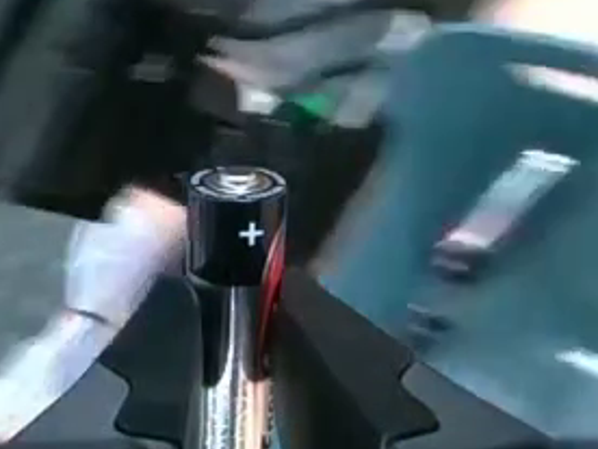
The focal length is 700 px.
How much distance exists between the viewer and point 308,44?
11.99 inches

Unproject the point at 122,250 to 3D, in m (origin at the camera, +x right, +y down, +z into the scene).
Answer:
(-0.095, 0.014, 0.370)

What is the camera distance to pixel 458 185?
234 mm

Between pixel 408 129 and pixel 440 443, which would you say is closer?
pixel 440 443

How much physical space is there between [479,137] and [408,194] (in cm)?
2.8

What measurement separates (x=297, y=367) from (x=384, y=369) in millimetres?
14

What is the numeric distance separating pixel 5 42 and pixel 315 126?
12.1 cm

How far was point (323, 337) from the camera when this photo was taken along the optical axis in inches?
3.31

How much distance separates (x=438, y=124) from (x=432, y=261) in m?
0.04

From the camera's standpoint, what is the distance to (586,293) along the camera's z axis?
202 mm

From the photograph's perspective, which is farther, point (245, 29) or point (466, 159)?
point (245, 29)

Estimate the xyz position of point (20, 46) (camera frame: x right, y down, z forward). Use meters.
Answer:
(-0.090, -0.058, 0.214)

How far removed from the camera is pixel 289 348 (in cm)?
9.1

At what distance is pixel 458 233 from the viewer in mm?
236

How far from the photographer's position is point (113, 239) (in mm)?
376

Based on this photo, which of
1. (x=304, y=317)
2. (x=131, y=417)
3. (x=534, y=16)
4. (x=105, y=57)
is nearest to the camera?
(x=131, y=417)

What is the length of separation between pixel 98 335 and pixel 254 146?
0.15 meters

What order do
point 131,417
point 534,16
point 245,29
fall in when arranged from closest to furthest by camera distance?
point 131,417
point 534,16
point 245,29

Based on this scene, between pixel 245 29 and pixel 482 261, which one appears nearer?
pixel 482 261

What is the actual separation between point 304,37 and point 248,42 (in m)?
0.03

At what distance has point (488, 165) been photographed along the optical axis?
230 mm

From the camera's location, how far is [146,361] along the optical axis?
73 mm

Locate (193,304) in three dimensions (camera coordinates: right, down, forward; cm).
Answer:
(-1.4, 1.0, 9.0)
